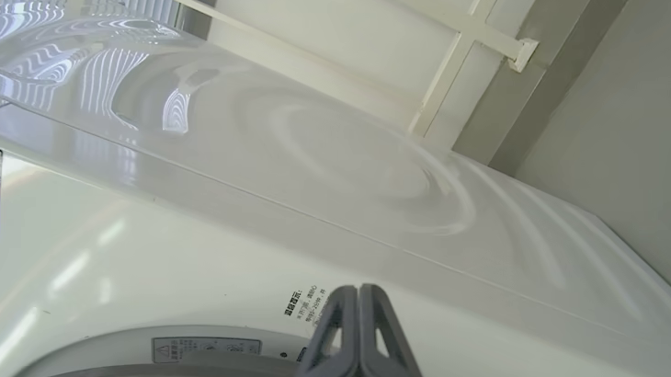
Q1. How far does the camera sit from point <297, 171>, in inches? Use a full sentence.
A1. The distance from the camera to point <297, 171> is 14 inches.

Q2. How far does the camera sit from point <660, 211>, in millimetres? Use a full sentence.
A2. The camera sees point <660, 211> at a depth of 590 millimetres.

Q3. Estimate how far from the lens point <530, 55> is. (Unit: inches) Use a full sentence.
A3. The distance between the lens and point <530, 55> is 36 inches.

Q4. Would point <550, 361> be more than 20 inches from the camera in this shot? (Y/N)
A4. N

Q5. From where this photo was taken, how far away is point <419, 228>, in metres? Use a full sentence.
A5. Point <419, 228> has a depth from the camera of 0.36 metres.

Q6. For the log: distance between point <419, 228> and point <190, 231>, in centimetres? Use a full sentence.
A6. distance from point <419, 228> to point <190, 231> is roughly 18 centimetres

